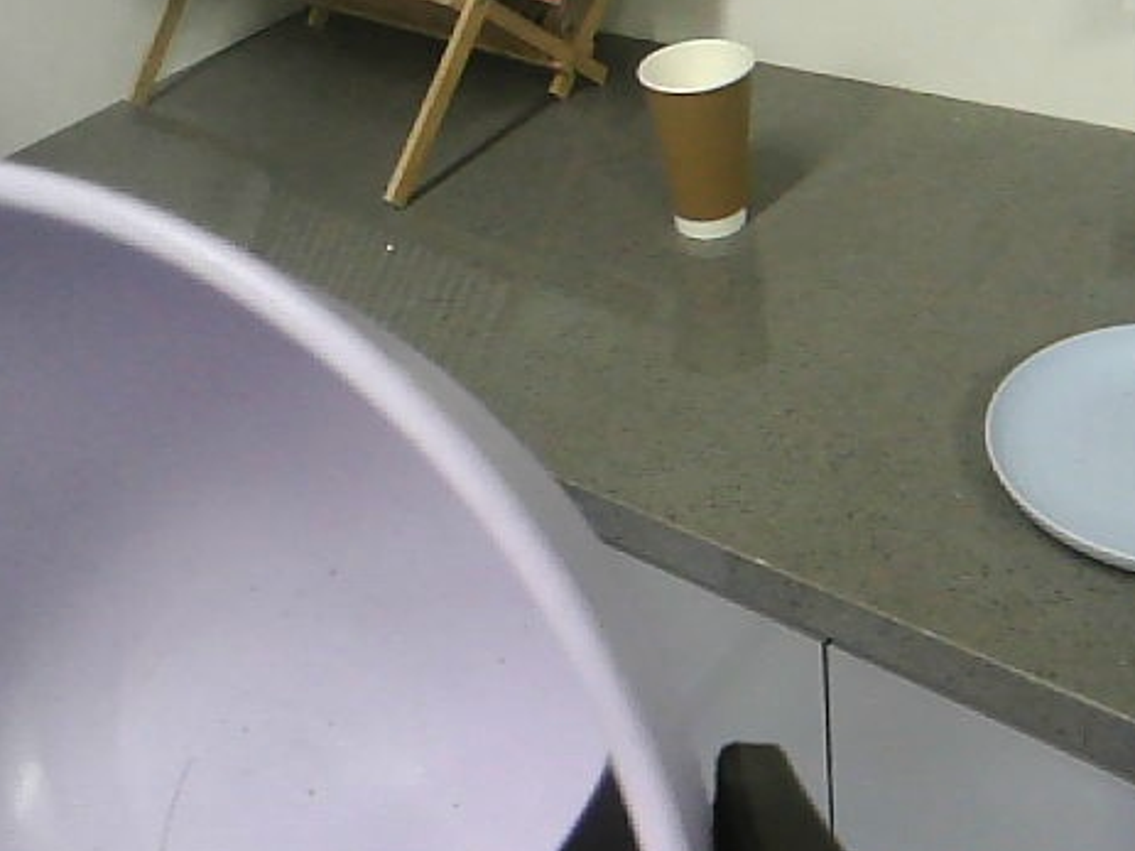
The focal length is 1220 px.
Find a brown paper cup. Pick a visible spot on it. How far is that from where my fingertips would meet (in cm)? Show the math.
Where the fingertips would meet: pixel (698, 834), depth ≈ 12.0 cm
Brown paper cup: pixel (697, 79), depth ≈ 97.4 cm
Ahead = object depth - fingertip depth = 97.4 - 12.0 = 85.4 cm
Right of the fingertips ≈ 0.0 cm
Down from the fingertips ≈ -38.8 cm
Total distance = √(ahead² + right² + down²) = √(85.4² + 0.0² + (-38.8)²) = 93.8 cm
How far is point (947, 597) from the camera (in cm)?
69.6
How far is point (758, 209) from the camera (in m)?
1.033
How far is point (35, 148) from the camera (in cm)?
128.4
